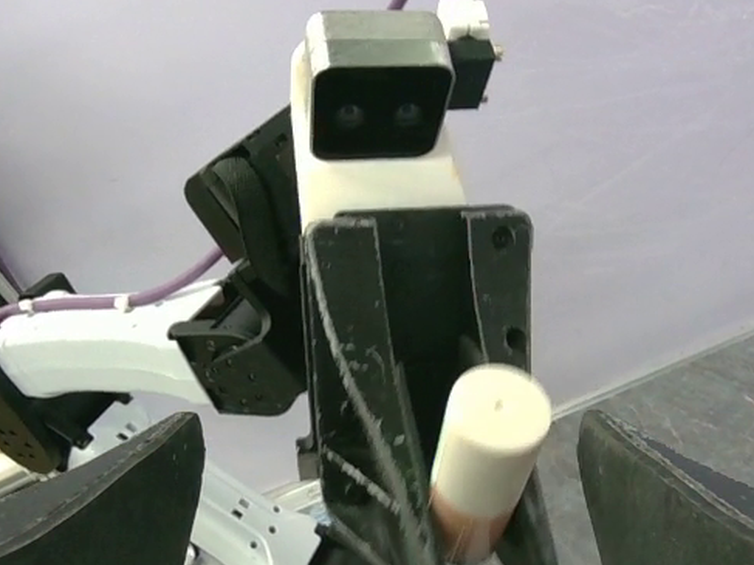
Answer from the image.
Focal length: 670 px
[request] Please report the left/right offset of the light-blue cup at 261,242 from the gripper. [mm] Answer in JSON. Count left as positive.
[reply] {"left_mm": null}
